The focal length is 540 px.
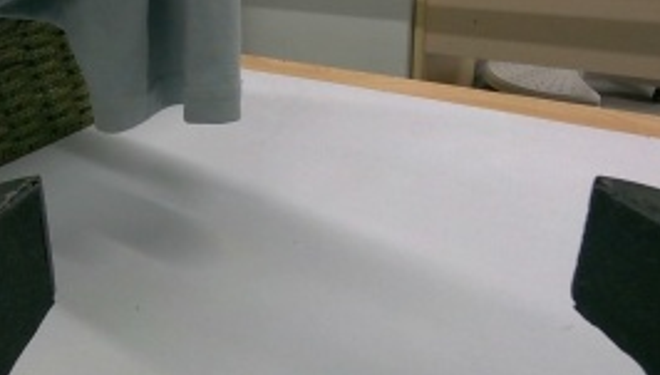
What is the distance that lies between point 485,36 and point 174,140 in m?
1.225

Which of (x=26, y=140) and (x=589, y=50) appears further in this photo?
(x=589, y=50)

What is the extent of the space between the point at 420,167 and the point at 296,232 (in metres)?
0.109

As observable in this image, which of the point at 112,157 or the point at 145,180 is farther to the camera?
the point at 112,157

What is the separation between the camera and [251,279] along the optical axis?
0.876 ft

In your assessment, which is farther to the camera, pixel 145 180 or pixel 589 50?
pixel 589 50

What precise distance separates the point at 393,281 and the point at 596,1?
1.271m

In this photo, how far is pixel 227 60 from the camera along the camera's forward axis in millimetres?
263

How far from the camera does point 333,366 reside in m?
0.223

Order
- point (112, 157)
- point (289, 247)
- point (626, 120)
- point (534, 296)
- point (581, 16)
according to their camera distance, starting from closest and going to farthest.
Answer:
point (534, 296), point (289, 247), point (112, 157), point (626, 120), point (581, 16)

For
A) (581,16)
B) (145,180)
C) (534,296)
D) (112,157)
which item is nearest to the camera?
(534,296)

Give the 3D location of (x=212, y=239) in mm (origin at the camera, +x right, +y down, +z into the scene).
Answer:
(-66, 29, 295)

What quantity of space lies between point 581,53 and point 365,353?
134.3cm

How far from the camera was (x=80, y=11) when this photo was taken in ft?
0.850

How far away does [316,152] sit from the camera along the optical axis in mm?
386

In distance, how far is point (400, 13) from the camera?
149.0cm

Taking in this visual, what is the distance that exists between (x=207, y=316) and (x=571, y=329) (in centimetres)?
15.7

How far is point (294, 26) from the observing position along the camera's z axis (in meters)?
1.647

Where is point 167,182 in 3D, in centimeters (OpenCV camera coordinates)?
(-10.9, -0.3, 35.1)

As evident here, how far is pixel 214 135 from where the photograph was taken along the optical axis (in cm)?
41.7

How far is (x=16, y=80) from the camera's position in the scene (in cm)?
36.9

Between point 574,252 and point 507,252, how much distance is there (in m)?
0.033

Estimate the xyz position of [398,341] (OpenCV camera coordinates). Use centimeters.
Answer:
(2.7, 6.4, 23.5)
